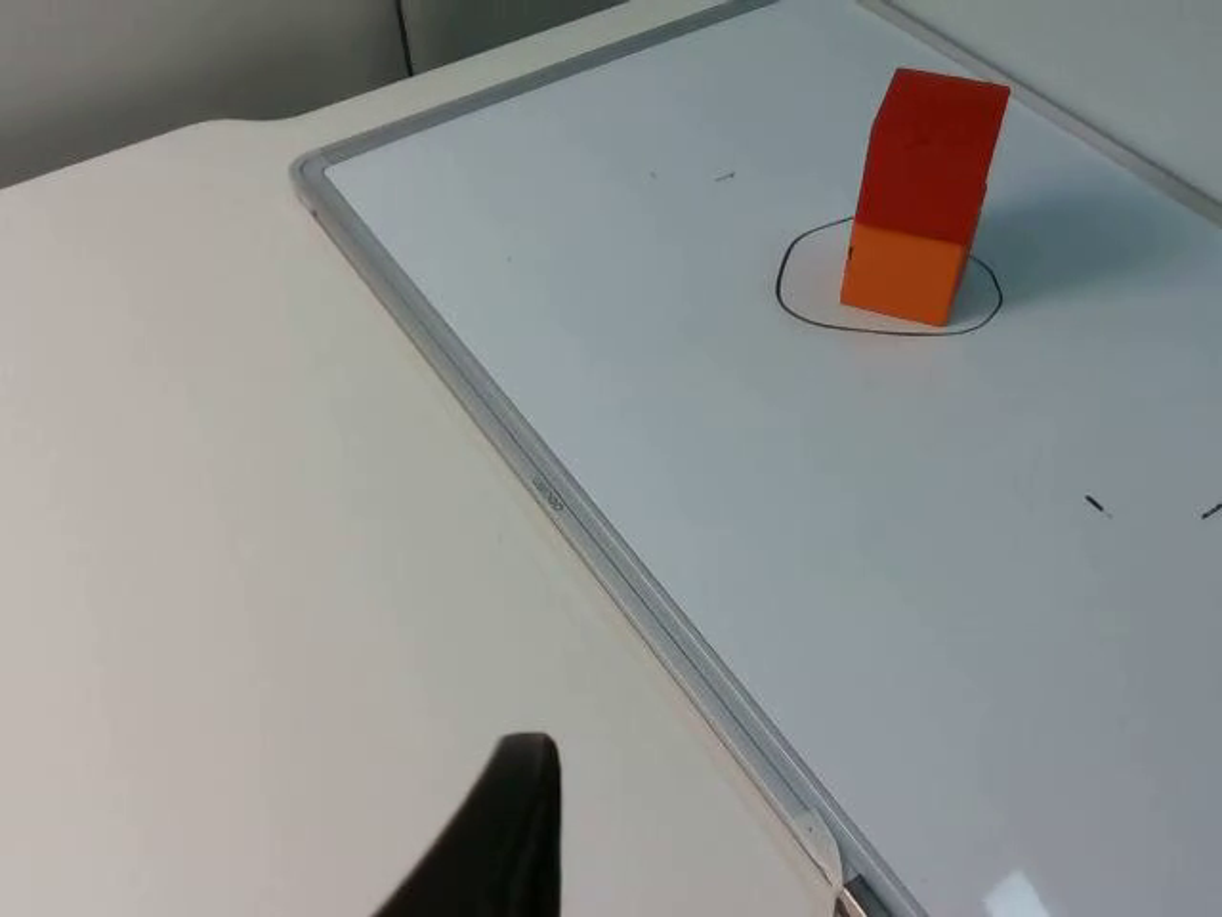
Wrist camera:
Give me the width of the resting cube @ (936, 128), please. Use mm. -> 51 mm.
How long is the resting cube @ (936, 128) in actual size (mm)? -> 106 mm.
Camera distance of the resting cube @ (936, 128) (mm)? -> 492 mm.
